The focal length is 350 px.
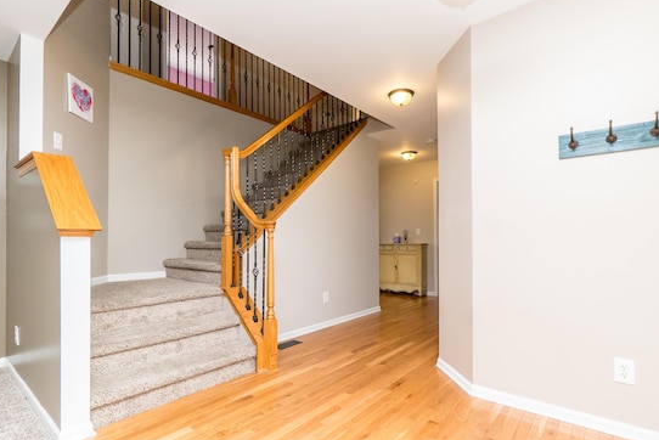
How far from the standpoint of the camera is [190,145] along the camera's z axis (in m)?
4.21

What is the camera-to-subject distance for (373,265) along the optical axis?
4889mm

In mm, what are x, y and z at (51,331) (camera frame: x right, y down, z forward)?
(-1408, 567, 1755)

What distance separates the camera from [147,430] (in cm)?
180

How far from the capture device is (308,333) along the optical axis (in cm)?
371

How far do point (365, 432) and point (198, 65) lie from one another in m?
6.48

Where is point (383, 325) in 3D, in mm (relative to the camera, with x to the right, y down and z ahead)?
(644, 1257, 4095)

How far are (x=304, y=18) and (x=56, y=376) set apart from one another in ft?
8.31

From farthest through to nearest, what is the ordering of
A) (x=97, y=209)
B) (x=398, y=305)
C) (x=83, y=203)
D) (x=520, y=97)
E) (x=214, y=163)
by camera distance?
1. (x=398, y=305)
2. (x=214, y=163)
3. (x=97, y=209)
4. (x=520, y=97)
5. (x=83, y=203)

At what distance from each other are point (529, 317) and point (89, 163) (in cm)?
368

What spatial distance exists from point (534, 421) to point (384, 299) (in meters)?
4.01

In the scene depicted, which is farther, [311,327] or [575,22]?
[311,327]

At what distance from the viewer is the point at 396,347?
3.26m

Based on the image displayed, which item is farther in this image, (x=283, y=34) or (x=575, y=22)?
(x=283, y=34)

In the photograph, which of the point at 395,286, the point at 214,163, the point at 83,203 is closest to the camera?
the point at 83,203

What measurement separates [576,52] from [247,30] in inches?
82.8

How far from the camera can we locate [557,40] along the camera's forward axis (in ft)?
6.83

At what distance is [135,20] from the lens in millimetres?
5049

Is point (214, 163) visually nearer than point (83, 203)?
No

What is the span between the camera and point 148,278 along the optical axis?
145 inches

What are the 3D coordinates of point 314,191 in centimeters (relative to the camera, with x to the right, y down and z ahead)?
(-17, -31, 394)

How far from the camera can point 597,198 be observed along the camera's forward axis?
75.0 inches

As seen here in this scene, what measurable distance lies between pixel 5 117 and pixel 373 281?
4109mm
